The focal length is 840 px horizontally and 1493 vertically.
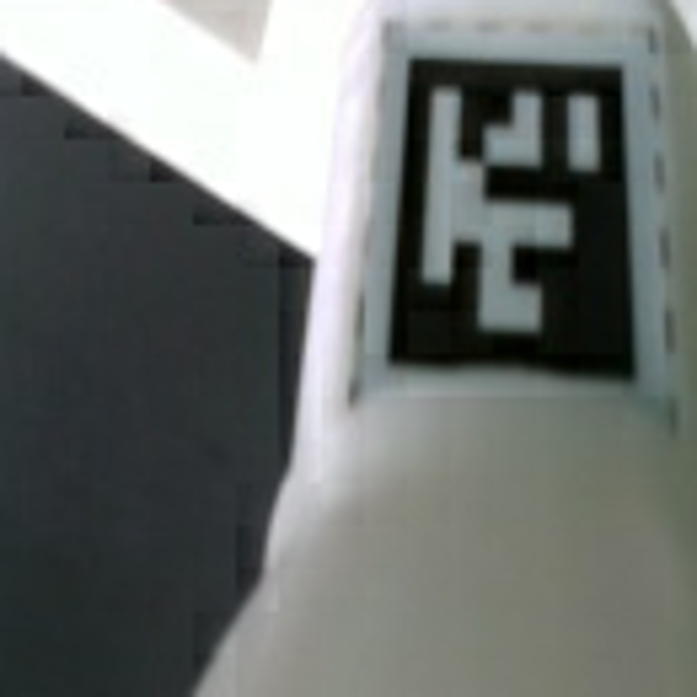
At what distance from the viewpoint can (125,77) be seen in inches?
6.49

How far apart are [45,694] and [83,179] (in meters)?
0.138

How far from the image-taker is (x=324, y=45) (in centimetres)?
15.7

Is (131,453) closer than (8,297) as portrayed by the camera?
No

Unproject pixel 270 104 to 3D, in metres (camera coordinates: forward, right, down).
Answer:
(0.163, -0.015, -0.026)

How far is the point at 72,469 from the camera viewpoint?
261 mm

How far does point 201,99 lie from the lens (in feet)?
0.541

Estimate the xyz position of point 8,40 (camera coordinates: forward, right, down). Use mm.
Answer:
(165, -63, -33)

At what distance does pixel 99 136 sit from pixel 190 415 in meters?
0.055

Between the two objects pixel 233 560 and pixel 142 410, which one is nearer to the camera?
pixel 142 410

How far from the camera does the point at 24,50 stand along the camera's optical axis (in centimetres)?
16.5

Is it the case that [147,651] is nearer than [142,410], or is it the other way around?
[142,410]

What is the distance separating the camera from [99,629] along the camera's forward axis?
29.3cm

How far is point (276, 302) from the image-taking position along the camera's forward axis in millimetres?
226

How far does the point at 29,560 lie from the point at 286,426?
0.312 ft

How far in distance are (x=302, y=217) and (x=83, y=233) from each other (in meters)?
0.078

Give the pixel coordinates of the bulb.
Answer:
[506, 506]

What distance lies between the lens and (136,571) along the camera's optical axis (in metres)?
0.277
